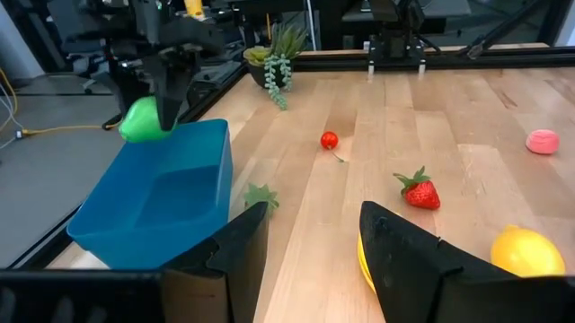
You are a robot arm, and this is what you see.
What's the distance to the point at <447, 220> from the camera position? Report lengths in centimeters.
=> Somewhere near 29.0 cm.
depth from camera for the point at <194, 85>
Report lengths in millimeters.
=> Close to 612 mm.
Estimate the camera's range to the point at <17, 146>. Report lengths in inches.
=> Somewhere near 94.9 in.
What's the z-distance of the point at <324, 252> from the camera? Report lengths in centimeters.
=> Estimated at 27.3 cm.
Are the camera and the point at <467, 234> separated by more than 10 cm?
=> yes
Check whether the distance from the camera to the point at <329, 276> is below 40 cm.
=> yes
